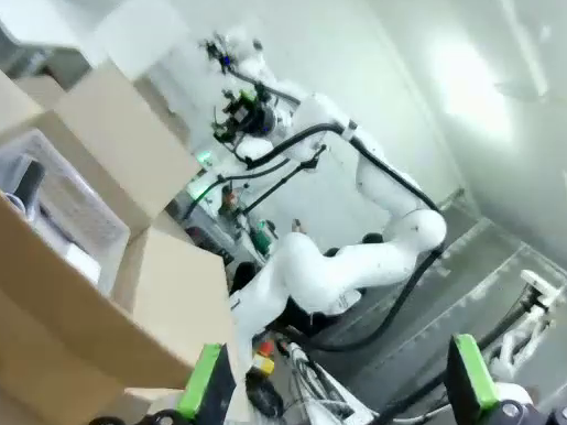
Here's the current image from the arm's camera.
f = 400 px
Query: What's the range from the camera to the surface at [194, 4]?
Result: Its depth is about 2.57 meters.
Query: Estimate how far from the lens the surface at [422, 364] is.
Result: Maybe 2.58 meters.
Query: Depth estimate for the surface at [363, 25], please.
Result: Around 2.90 meters.
